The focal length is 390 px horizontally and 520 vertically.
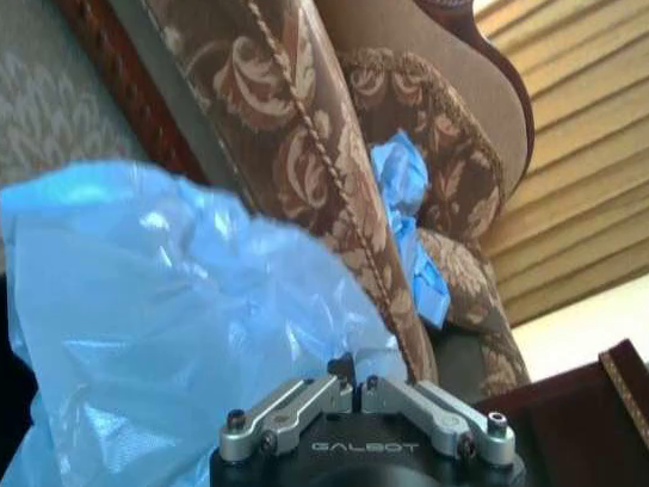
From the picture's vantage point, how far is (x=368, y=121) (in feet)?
4.31

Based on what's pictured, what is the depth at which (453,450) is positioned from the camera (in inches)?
5.17

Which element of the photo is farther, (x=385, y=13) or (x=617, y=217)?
(x=617, y=217)

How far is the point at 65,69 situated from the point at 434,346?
1181 millimetres

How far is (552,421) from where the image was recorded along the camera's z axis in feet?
1.90

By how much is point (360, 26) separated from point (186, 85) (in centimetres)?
91.8

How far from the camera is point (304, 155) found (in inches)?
29.68

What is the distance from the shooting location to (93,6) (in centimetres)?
70.5

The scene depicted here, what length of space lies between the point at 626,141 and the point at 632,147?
5.7cm

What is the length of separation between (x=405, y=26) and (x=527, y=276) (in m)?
2.05

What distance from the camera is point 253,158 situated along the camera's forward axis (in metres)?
0.74

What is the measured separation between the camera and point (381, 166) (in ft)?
3.85

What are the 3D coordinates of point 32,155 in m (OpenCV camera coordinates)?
(-0.505, -0.114, 0.679)

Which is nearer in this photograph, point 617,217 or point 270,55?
point 270,55

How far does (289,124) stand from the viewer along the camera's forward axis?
727 millimetres

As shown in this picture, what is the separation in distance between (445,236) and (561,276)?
1.83 m

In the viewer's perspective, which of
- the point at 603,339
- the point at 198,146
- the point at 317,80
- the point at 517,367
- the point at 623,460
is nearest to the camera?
the point at 623,460

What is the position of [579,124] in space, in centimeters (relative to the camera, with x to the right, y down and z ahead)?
(156.7, -54.8, 232.8)

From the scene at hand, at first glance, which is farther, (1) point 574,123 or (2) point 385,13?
(1) point 574,123

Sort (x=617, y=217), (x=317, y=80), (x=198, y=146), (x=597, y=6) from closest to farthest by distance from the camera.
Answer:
(x=317, y=80) → (x=198, y=146) → (x=597, y=6) → (x=617, y=217)

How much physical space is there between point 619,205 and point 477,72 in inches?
66.20

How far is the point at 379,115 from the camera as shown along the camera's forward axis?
4.315 feet

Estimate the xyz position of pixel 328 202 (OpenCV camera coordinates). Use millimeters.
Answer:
(10, -64, 800)
